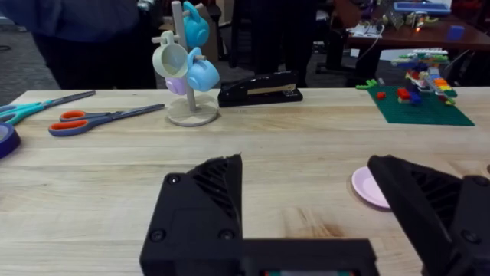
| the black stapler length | 16.0 cm |
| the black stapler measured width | 5.9 cm |
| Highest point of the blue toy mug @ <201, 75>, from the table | 13.2 cm |
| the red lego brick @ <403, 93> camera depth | 59.6 cm |
